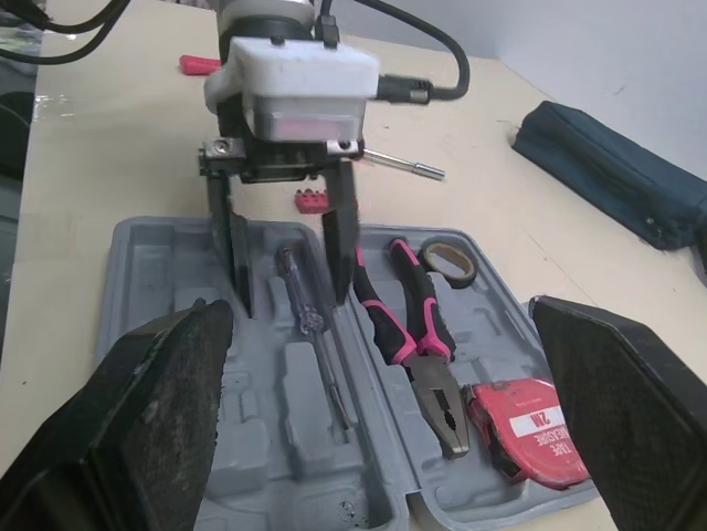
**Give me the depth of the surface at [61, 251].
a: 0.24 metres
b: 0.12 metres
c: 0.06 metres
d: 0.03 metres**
a

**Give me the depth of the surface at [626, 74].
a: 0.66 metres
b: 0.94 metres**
a

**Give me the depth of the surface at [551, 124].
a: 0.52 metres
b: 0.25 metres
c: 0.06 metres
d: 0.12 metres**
a

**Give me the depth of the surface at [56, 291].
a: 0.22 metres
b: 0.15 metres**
a

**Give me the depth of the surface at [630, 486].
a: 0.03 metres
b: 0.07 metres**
b

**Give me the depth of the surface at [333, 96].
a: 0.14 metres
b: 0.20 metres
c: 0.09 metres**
a

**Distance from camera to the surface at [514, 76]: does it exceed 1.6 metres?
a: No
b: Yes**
a

